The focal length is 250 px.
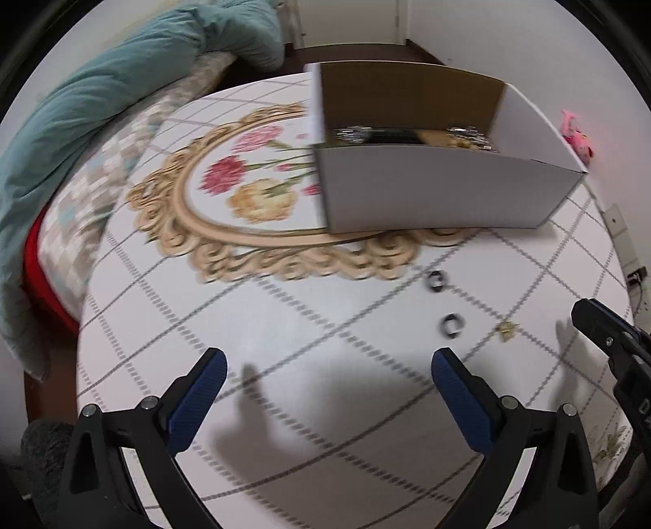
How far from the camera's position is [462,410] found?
0.248 ft

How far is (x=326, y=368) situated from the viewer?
12.9 cm

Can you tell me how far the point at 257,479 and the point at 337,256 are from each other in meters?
0.147

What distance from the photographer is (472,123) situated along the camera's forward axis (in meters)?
0.180

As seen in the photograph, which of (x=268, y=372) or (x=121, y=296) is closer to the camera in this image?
(x=268, y=372)

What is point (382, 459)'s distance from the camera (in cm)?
10.6

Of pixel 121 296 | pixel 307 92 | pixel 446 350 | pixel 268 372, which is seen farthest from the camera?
pixel 307 92

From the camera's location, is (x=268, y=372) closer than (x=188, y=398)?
No

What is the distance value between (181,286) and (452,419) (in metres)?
0.193

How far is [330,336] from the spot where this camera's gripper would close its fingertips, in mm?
5

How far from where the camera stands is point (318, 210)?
16.8 cm

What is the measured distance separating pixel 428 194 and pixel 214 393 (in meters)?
0.146

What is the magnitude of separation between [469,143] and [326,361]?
0.720 feet

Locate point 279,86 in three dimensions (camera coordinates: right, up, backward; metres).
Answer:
(-0.064, 0.252, -0.256)

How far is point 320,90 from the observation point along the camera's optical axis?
0.161m

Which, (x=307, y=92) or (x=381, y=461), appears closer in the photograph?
(x=381, y=461)

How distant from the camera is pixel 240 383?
0.421 feet

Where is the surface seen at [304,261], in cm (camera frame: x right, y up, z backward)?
(-1.5, 1.0, -15.4)

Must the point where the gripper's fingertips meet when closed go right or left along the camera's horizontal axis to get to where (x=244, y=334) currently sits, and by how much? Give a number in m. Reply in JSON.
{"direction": "left", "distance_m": 0.049}

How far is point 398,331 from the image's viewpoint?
5.24 inches

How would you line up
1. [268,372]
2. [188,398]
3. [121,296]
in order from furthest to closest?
[121,296] > [268,372] > [188,398]

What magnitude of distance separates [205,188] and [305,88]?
18.5cm

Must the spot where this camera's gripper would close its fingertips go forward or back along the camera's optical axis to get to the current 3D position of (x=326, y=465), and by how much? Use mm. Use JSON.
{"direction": "back", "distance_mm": 23}

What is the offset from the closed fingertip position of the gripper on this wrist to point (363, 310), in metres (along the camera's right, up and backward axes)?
(0.020, 0.016, -0.009)

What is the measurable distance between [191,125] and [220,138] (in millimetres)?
83

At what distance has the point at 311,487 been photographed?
0.102 m

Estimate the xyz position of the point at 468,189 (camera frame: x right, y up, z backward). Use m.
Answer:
(0.078, 0.049, -0.117)
